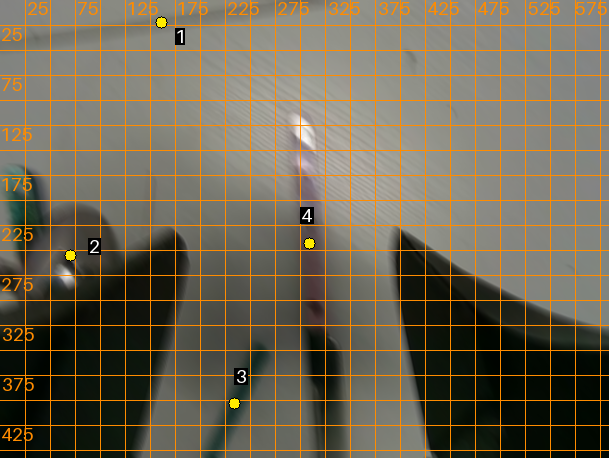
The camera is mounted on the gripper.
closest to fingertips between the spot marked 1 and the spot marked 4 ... the spot marked 4
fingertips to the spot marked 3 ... 14cm
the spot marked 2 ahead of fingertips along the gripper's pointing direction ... 3cm
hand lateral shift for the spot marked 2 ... left by 11cm
